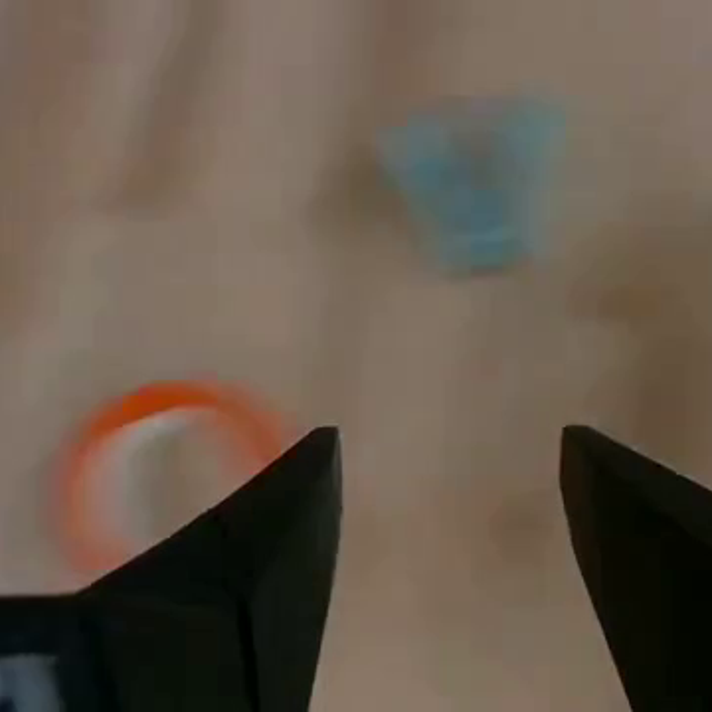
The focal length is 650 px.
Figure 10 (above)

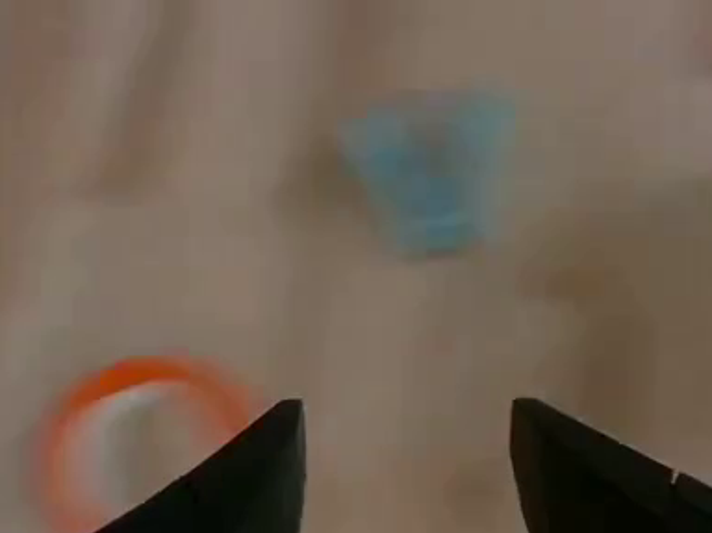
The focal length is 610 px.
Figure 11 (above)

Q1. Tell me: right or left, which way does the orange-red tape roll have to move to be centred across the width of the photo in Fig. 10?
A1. right

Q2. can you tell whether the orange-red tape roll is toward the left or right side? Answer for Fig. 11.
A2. left

